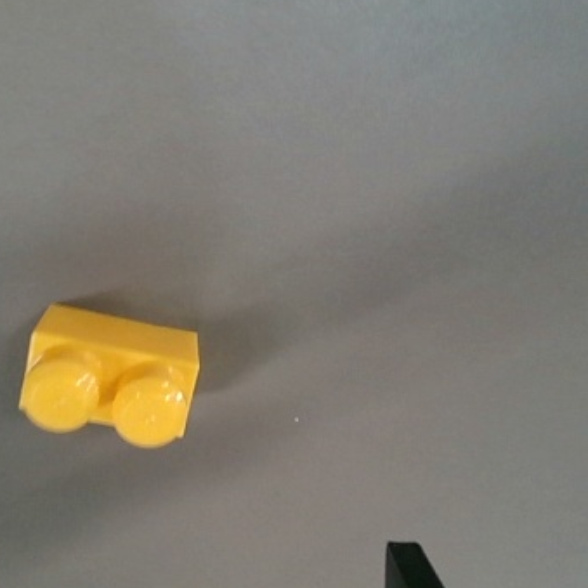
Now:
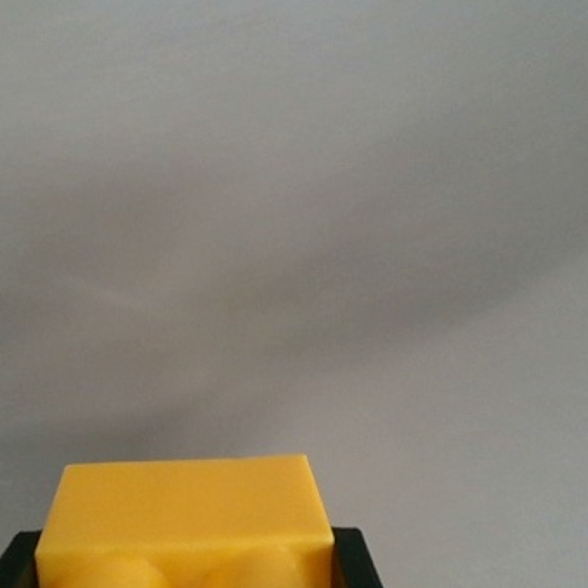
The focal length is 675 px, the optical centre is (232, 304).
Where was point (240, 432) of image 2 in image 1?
[513, 400]
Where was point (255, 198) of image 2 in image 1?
[566, 196]
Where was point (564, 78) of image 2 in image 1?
out of view
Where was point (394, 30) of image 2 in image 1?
out of view
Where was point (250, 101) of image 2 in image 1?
[577, 115]
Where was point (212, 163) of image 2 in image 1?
[537, 163]
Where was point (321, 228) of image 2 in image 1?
out of view
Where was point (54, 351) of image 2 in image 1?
[380, 308]
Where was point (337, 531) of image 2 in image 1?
on the gripper
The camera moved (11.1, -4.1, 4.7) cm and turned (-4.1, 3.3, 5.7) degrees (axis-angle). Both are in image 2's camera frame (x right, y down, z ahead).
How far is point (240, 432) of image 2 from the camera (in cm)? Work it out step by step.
In image 1: (513, 400)
Lens distortion: small
Without the rotation = (513, 400) rotated by (4.1, -3.3, -5.7) degrees = (472, 324)
Parallax in x = 472 - 240 = 232 px
Pixels from centre = 472 - 232 = 240 px
Depth = (focal length * move right - pixels from centre * move ahead) / parallax = (675 * 11.1 - 240 * 4.7) / 232 = (7492.5 - 1128) / 232 = 6364.5 / 232 = 27.4 cm
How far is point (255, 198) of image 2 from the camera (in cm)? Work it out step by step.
In image 1: (566, 196)
Lens distortion: small
Without the rotation = (566, 196) rotated by (4.1, -3.3, -5.7) degrees = (509, 119)
Parallax in x = 509 - 255 = 254 px
Pixels from centre = 509 - 232 = 277 px
Depth = (focal length * move right - pixels from centre * move ahead) / parallax = (675 * 11.1 - 277 * 4.7) / 254 = (7492.5 - 1301.9) / 254 = 6190.6 / 254 = 24.4 cm
